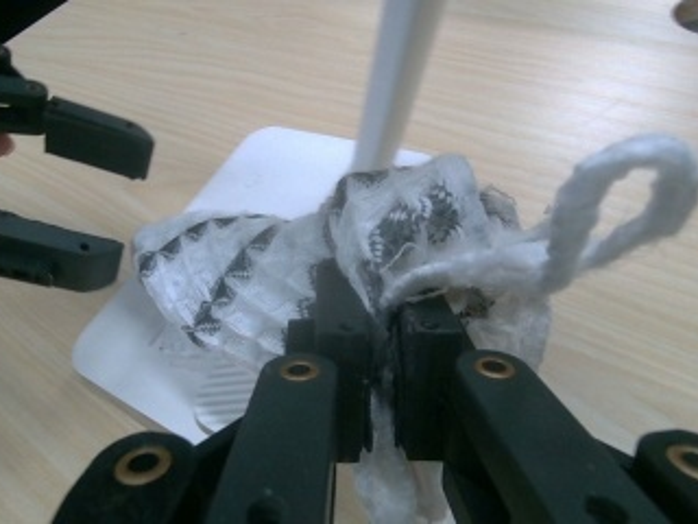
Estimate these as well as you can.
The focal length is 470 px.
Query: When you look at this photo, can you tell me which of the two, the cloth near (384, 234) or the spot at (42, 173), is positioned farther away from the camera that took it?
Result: spot at (42, 173)
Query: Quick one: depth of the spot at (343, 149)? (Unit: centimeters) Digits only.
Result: 25.4
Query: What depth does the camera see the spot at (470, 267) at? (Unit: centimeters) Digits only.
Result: 9.4
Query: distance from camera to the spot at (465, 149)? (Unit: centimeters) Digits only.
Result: 26.4
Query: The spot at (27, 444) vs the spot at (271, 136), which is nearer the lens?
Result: spot at (27, 444)
